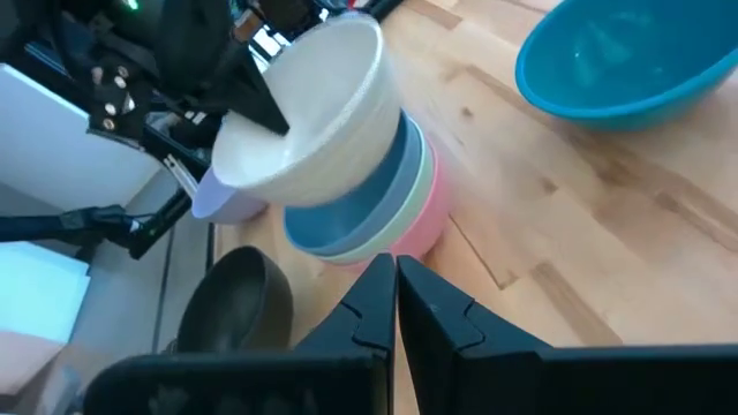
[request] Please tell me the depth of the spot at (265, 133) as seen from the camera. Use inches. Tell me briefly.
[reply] The spot at (265, 133) sits 12.1 inches from the camera.
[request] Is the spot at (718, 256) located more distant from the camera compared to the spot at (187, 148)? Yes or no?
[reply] no
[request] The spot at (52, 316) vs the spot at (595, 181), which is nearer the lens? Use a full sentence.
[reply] Out of the spot at (52, 316) and the spot at (595, 181), closest to the camera is the spot at (595, 181).
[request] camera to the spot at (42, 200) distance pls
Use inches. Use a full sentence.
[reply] In this image, the depth of the spot at (42, 200) is roughly 143.0 inches.
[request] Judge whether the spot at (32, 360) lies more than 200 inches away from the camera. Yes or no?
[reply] no
